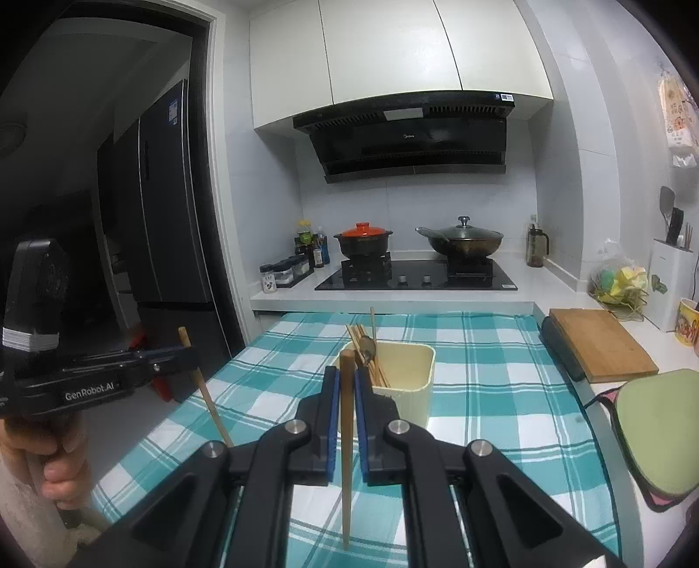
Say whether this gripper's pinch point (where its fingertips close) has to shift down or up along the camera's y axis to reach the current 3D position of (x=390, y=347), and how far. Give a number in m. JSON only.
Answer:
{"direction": "down", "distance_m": 0.043}

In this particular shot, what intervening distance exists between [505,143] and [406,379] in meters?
1.066

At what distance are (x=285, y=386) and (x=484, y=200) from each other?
1.187m

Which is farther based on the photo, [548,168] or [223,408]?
[548,168]

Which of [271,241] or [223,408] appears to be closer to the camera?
[223,408]

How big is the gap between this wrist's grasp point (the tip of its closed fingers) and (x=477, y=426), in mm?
388

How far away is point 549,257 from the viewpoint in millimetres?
938

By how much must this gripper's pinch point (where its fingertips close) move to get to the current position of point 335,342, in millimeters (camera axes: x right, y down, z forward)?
(-27, 74, 610)

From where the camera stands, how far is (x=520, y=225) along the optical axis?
1084 mm

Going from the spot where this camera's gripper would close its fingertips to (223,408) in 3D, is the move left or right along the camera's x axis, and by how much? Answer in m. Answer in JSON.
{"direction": "left", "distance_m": 0.264}

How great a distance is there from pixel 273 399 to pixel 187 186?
89.3 centimetres

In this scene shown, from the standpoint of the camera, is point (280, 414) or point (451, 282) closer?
point (280, 414)

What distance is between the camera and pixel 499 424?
0.377 m

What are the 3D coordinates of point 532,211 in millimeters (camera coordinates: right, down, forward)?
(925, -450, 1033)

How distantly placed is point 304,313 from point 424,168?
33.38 inches

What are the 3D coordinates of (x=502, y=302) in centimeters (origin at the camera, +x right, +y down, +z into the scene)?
(48.2, 0.0, 72.4)

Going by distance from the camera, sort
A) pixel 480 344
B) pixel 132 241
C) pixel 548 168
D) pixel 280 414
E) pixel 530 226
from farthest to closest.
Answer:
pixel 132 241, pixel 530 226, pixel 548 168, pixel 480 344, pixel 280 414

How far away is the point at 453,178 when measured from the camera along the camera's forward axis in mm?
1122

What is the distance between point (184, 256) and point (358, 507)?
44.05 inches

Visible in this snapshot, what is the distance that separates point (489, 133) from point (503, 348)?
0.886 metres

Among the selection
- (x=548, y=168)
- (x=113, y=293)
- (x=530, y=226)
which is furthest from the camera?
(x=113, y=293)

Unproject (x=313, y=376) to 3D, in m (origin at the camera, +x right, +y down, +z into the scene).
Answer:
(-0.073, 0.171, 0.604)

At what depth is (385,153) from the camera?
3.460 ft

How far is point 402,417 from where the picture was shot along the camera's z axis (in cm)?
36.1

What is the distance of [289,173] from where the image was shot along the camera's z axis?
127.1 centimetres

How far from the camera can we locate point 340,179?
124.7cm

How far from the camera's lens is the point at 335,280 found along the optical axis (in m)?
1.106
